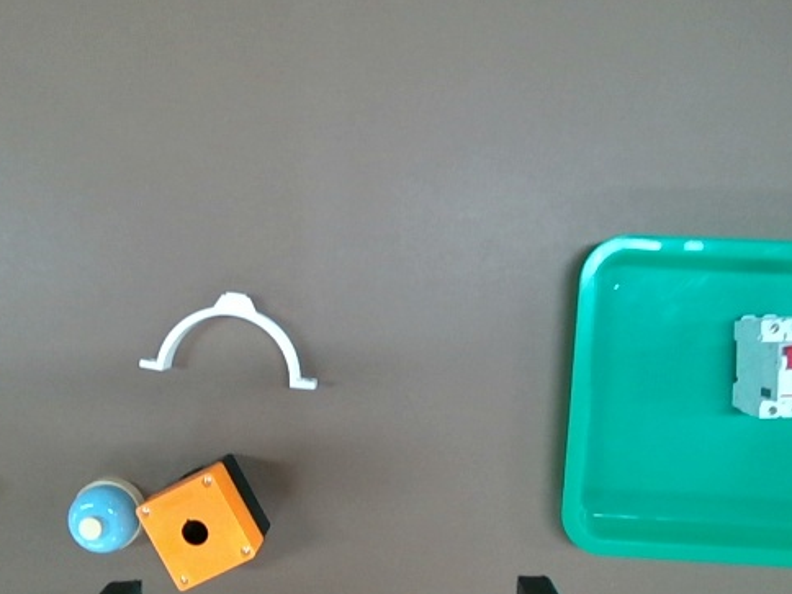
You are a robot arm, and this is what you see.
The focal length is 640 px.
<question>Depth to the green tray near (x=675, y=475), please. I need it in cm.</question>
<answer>About 54.0 centimetres</answer>
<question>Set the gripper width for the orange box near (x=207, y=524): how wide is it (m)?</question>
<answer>About 0.087 metres</answer>
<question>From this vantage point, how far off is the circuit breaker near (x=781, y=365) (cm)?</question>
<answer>About 45.8 centimetres</answer>
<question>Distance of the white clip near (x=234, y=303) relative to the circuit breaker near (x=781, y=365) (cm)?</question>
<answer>About 42.4 centimetres</answer>
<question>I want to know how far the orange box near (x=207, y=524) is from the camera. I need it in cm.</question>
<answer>About 50.3 centimetres</answer>
